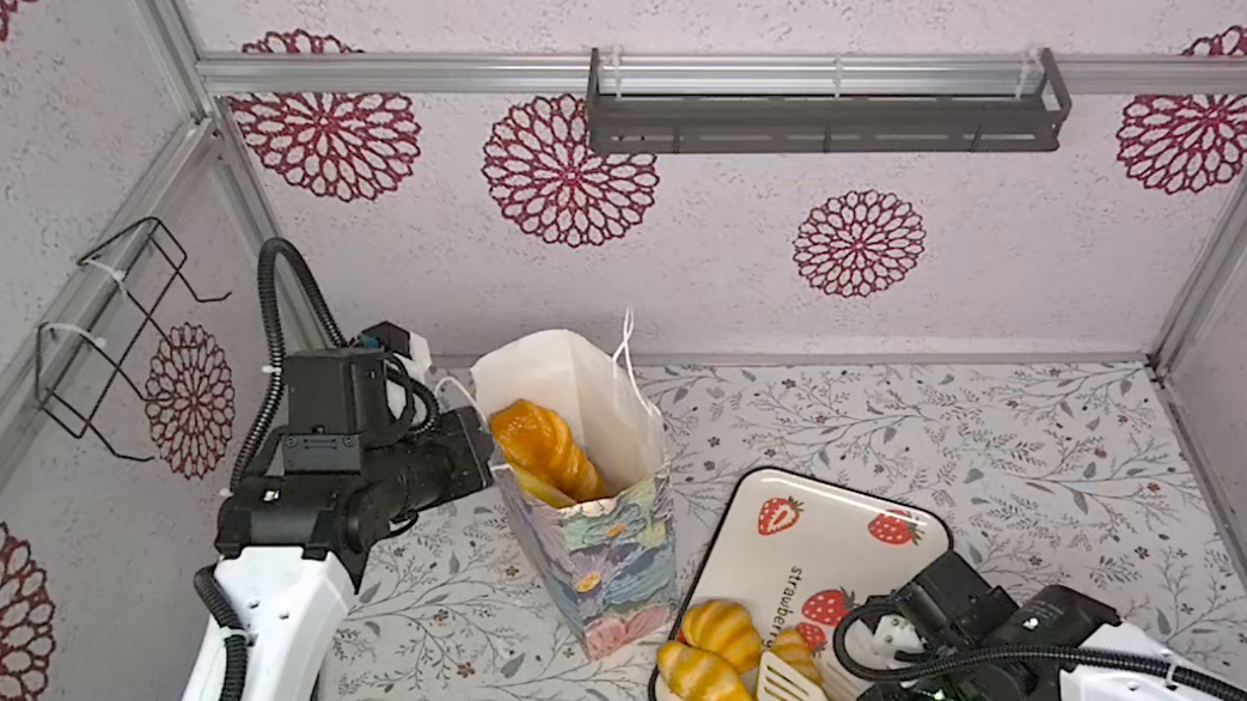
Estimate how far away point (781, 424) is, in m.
1.178
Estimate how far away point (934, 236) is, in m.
1.141
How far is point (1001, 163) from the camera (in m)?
1.055
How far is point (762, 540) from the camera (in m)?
1.053
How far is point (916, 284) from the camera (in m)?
1.199
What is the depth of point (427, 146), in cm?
103.8
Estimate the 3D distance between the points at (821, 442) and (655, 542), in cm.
36.9
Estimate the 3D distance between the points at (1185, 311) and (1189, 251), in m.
0.087
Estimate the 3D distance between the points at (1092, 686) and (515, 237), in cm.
85.6
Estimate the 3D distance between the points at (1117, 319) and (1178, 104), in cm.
32.7
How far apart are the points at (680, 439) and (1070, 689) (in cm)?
67.0
